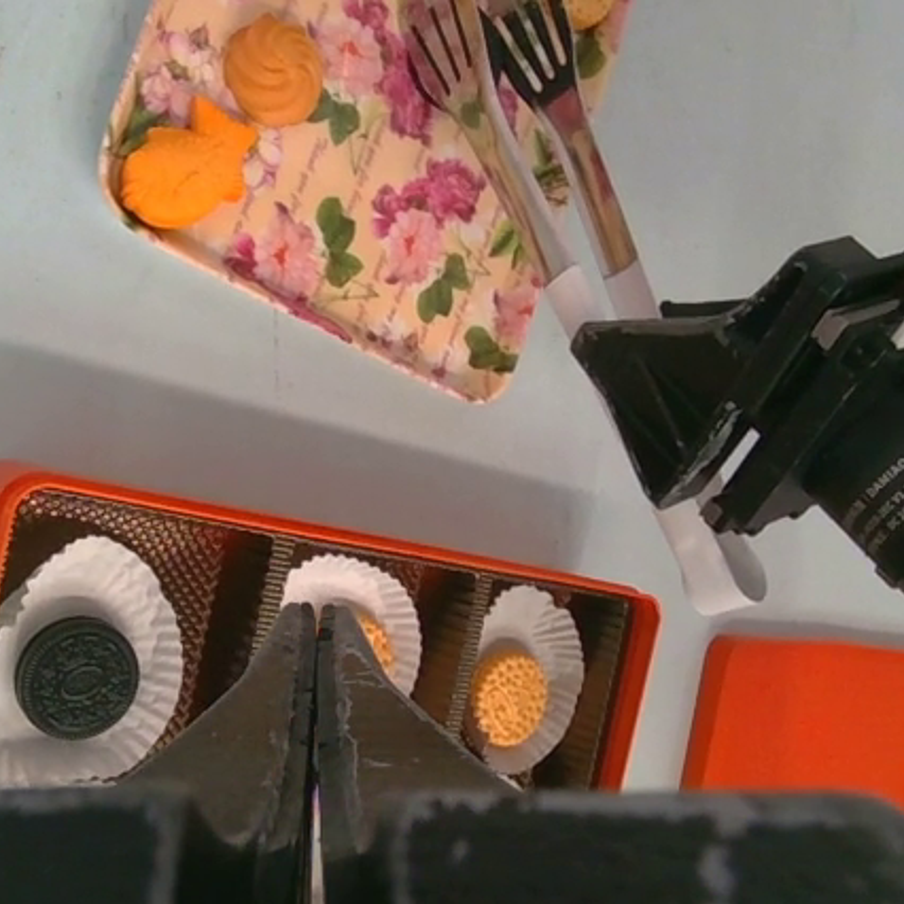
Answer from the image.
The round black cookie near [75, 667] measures 1.8 inches across.
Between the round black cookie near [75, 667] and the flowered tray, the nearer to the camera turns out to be the round black cookie.
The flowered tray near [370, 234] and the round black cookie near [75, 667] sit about 8.7 inches from each other.
